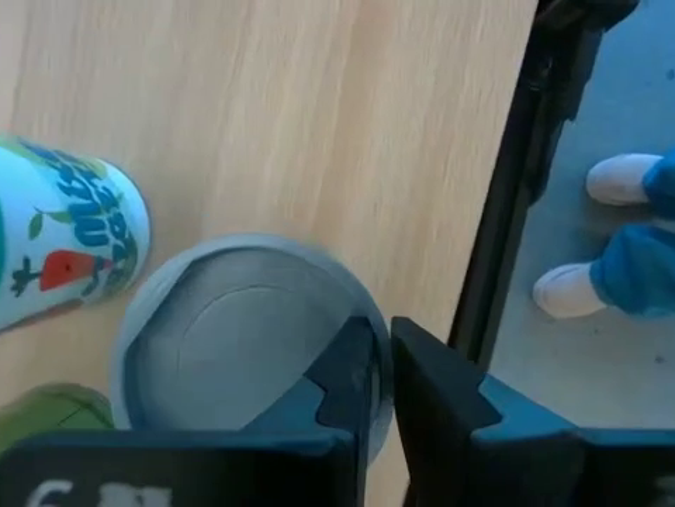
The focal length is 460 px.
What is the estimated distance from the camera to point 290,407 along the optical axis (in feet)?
0.205

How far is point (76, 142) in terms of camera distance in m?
0.186

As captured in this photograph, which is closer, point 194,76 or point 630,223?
point 194,76

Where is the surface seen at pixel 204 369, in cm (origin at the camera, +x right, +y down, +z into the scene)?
(-3.4, 3.0, 11.6)

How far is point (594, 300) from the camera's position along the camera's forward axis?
92.6cm

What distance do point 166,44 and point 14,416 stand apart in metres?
0.150

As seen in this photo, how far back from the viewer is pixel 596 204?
3.302ft

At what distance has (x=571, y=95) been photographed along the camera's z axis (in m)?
0.182

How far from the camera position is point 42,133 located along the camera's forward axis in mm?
186

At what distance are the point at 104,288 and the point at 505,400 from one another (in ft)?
0.482

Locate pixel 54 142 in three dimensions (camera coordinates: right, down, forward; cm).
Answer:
(-11.8, -4.6, 18.6)

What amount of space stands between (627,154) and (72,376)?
1102mm

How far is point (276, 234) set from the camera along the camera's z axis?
18.4 cm

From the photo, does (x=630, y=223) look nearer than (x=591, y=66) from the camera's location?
No

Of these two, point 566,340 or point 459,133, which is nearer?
point 459,133

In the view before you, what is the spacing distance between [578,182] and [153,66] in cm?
102.7

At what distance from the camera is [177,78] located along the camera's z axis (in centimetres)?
18.2

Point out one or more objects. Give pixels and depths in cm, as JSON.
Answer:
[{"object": "white printed can", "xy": [47, 240], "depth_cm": 12.2}, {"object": "grey-topped can", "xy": [236, 333], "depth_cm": 11.6}]
